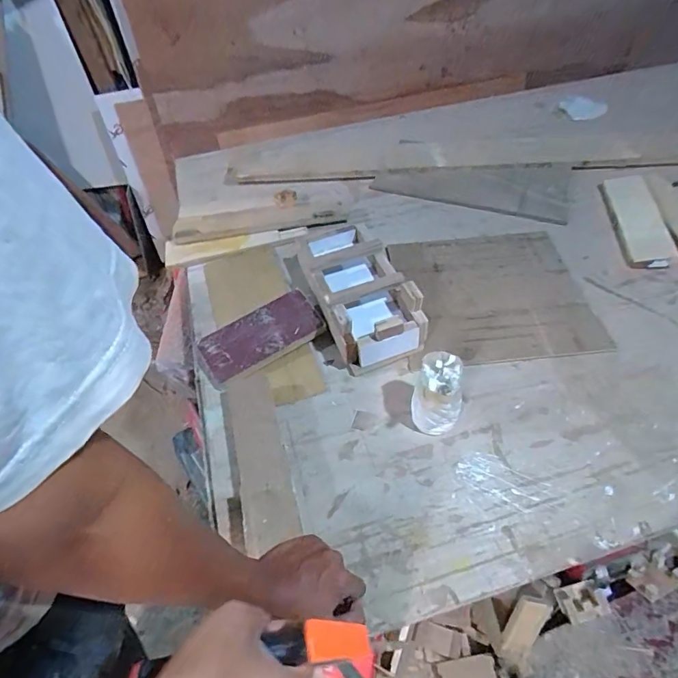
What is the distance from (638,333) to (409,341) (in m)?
0.367

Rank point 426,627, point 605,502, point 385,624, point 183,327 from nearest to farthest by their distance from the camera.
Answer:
point 385,624 → point 605,502 → point 183,327 → point 426,627

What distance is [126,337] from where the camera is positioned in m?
0.198

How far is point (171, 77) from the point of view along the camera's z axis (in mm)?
1378

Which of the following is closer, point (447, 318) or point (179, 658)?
point (179, 658)

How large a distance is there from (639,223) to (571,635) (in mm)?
846

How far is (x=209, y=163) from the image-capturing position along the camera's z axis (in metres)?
1.072

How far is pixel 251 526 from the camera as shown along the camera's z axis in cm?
50.9

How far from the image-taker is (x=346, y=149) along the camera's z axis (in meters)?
1.147

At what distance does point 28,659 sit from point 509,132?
122.2 cm

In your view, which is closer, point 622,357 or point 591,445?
point 591,445

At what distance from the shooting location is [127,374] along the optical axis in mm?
203

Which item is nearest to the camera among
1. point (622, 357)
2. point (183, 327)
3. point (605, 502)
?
point (605, 502)

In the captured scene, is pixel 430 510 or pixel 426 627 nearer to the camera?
pixel 430 510

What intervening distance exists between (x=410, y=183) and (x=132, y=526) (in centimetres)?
91.1

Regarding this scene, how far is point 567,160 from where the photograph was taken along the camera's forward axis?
39.28 inches

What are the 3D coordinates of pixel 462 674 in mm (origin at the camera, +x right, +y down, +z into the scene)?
(265, 721, 968)

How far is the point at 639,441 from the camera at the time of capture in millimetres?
598

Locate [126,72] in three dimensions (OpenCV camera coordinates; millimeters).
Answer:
(-652, -818, 1383)

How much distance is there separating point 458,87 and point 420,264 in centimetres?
131.3

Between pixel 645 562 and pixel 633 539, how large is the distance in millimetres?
637

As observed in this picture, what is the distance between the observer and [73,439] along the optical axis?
0.648 feet

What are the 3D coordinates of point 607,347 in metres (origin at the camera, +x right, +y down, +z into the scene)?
(0.416, 0.013, 0.700)
